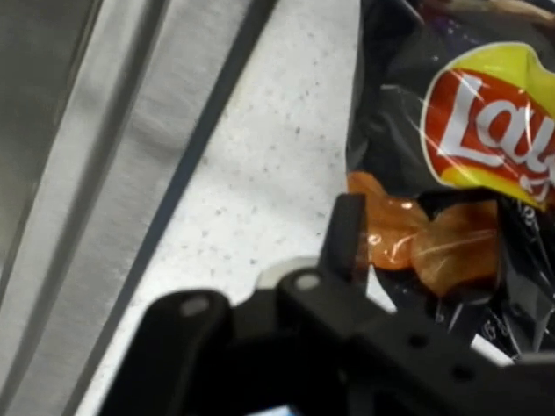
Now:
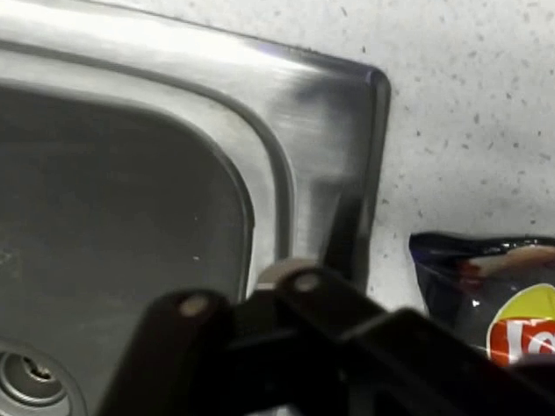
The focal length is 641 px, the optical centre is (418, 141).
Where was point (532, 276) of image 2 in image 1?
[514, 31]
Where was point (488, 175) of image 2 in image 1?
out of view
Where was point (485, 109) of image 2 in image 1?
out of view
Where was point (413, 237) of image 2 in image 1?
out of view
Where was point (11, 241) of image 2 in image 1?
out of view
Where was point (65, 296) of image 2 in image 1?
out of view
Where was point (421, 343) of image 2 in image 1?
on the gripper
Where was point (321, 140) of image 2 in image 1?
out of view
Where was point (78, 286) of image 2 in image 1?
out of view
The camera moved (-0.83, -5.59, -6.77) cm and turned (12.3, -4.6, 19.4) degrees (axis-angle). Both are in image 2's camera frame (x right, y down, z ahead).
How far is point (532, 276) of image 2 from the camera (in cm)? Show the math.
Same point in image 1: (514, 31)
Lens distortion: small
Corrected for the turn = (514, 31) rotated by (-12.3, 4.6, -19.4) degrees = (545, 133)
Parallax in y = 133 - 276 = -143 px
Pixels from centre = 133 - 141 = -8 px
Depth = (focal length * move down - pixels from centre * move ahead) / parallax = (641 * (-5.59) - (-8) * (-6.77)) / (-143) = (-3583.19 - 54.16) / (-143) = -3637.35 / (-143) = 25.4 cm
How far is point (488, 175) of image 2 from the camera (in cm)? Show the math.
Same point in image 1: out of view, so can't triangulate
Estimated depth ~ 26.5 cm
